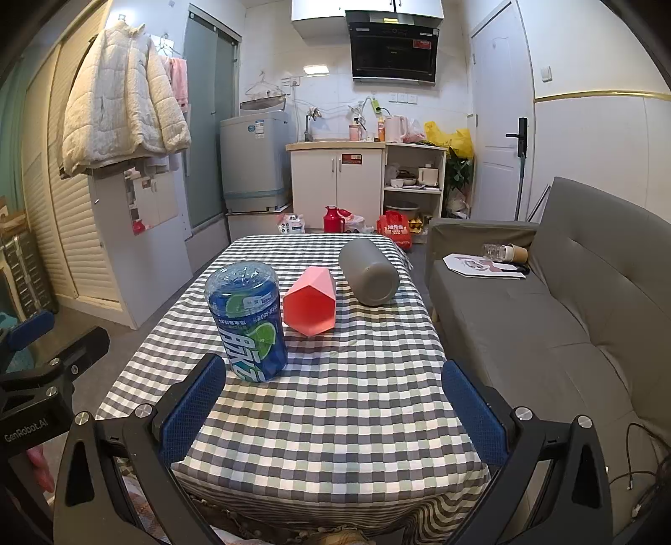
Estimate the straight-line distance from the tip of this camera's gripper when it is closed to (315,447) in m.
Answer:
0.115

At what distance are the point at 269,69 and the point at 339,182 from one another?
140.1cm

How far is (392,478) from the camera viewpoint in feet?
0.501

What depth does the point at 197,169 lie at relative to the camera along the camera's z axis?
1.542 metres

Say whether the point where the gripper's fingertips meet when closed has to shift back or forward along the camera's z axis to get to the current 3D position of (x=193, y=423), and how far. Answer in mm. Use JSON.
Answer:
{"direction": "back", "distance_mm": 59}

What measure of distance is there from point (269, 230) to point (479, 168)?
5.864 ft

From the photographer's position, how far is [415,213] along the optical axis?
1.992m

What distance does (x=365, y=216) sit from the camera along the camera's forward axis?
1.943 metres

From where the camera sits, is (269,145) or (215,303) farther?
(269,145)

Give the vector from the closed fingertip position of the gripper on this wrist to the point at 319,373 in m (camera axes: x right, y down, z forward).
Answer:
(-0.018, 0.059, 0.129)

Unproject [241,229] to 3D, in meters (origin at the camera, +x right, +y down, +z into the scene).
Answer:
(-0.789, -0.437, 2.034)

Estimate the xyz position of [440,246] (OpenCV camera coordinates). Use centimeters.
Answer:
(44.7, -15.0, 103.5)

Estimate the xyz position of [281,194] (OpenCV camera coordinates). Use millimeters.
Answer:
(-431, -688, 1933)

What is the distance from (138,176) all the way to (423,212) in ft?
6.811

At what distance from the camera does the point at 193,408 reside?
7.2 cm

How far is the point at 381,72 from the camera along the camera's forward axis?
1614 millimetres

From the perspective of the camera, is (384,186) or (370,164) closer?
(370,164)

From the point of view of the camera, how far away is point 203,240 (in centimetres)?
171.5

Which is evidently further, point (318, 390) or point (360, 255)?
point (360, 255)

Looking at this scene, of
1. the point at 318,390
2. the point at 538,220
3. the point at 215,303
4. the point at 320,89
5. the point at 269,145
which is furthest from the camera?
the point at 320,89

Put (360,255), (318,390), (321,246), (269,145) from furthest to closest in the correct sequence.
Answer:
(269,145) → (321,246) → (360,255) → (318,390)

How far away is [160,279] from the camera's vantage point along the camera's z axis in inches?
49.03

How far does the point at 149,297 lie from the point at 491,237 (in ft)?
5.707

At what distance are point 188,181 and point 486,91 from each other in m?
2.295

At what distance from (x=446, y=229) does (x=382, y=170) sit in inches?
39.03

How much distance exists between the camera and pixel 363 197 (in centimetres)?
188.2

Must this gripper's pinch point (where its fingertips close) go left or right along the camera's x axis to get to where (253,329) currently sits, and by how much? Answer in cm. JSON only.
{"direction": "left", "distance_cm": 7.3}
